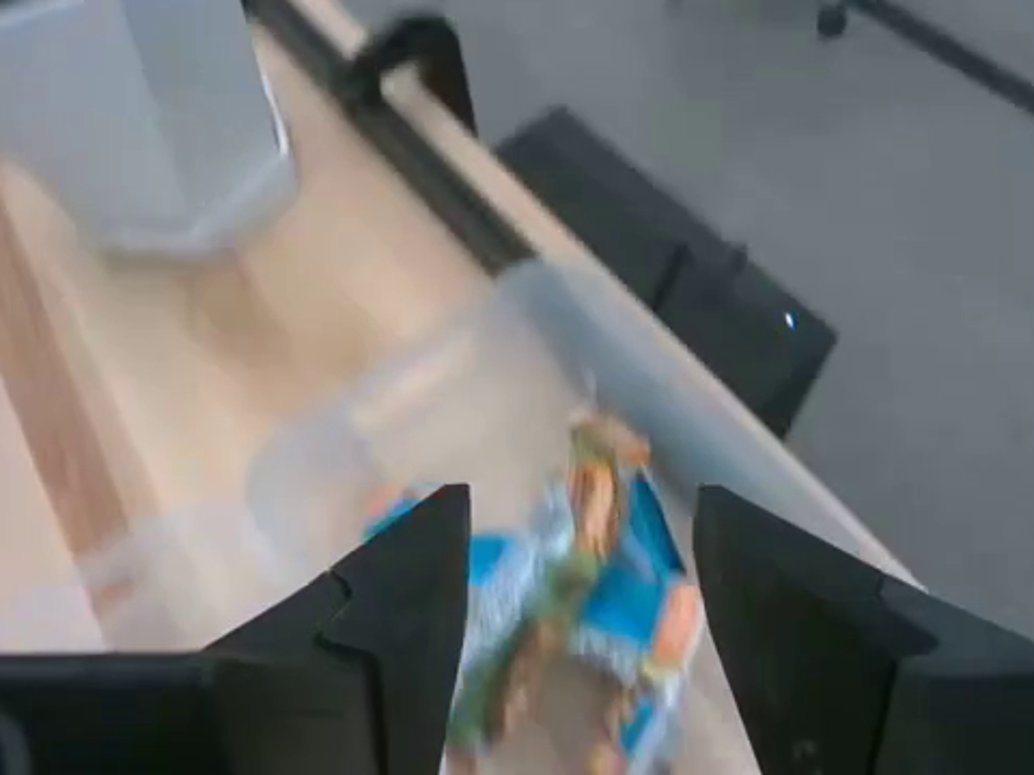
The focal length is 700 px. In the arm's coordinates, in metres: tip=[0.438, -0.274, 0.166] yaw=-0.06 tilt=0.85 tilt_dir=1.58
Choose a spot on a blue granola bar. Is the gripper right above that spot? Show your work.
Blue granola bar: pixel (625, 610)
Going straight down, the gripper lands at: (583, 642)
Offset right in the picture ≈ 0.013 m
Offset up in the picture ≈ 0.009 m
Picture right, in the arm's axes = (cos(yaw), sin(yaw)) = (cos(-0.06), sin(-0.06)) = (0.998, -0.060)
Picture up, in the arm's axes = (-sin(yaw), cos(yaw)) = (0.060, 0.998)
Move = offset right * picture right + offset up * picture up = 0.013 * (0.998, -0.060) + 0.009 * (0.060, 0.998) = (0.014, 0.008) m
Goal = tip + move = (0.438, -0.274) + (0.014, 0.008) = (0.452, -0.266) m
Length of the move = sqrt(0.014^2 + 0.008^2) = 0.016 m
Lined up (within 0.02 m)? 0.016 < 0.02, so yes
